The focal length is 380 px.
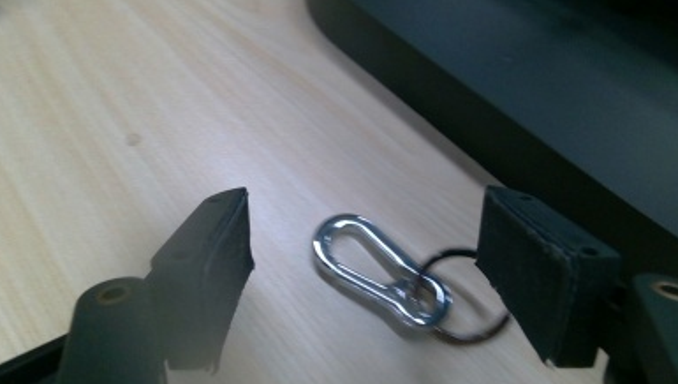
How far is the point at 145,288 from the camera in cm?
6.3

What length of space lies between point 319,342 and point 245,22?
0.513 feet

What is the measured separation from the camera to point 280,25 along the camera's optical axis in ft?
0.624

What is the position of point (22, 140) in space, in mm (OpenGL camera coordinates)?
(-126, 21, -148)

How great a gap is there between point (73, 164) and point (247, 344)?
3.83 inches

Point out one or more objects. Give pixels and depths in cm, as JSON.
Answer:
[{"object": "silver carabiner", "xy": [381, 268], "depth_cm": 13.0}]

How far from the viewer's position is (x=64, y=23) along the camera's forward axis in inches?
7.28

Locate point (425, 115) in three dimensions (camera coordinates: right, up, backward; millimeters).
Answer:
(36, 32, -162)

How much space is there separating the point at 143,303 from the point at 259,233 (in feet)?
0.244

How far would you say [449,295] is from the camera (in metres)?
0.126

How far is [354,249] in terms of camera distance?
0.133 m

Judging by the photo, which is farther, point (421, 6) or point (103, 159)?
point (421, 6)

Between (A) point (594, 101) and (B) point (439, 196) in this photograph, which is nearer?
(B) point (439, 196)

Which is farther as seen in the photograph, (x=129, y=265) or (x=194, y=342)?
(x=129, y=265)

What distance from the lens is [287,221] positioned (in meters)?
0.137

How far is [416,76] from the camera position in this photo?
6.02 inches

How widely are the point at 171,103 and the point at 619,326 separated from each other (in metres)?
0.165

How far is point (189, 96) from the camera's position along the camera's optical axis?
0.165m
